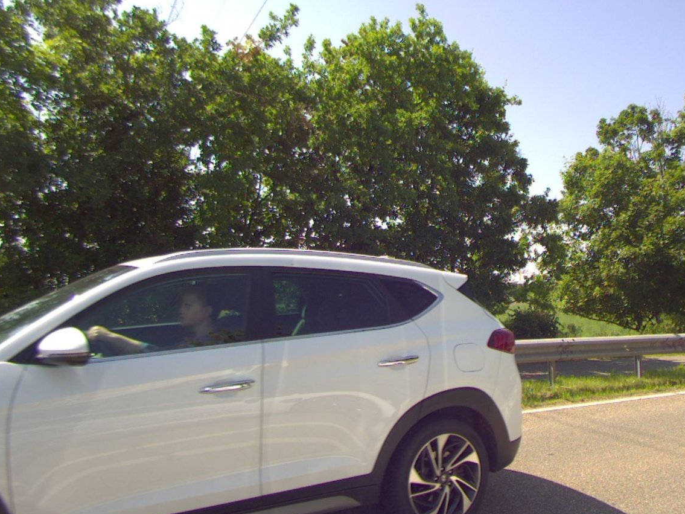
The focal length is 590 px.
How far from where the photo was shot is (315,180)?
1288cm

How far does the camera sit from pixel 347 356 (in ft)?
10.8

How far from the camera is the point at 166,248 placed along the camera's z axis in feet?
38.1

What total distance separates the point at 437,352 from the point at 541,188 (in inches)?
486

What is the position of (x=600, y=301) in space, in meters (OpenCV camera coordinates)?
(9.86, 1.62, 21.76)

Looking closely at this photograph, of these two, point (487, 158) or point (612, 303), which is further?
point (612, 303)

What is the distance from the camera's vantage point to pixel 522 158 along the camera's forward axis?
14714mm

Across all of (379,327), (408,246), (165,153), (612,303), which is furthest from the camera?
(612,303)

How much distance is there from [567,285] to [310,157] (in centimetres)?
1116

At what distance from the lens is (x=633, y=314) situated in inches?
829

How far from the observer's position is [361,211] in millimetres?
12839

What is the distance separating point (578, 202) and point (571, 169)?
1.81 meters

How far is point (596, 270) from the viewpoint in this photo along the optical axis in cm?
2130

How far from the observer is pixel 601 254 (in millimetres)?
19771

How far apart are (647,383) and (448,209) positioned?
6.18 metres

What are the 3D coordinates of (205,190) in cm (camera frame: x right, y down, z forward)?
(-256, -119, 1164)

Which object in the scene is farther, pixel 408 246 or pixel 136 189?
pixel 408 246

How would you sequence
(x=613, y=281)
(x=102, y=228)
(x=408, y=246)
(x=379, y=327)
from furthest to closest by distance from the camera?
(x=613, y=281), (x=408, y=246), (x=102, y=228), (x=379, y=327)

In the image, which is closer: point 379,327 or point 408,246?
point 379,327

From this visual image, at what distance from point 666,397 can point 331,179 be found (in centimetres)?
778

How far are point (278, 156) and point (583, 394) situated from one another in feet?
38.2

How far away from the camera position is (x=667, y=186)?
19.7 m

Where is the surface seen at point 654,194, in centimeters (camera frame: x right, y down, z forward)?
(1050, -202, 1915)
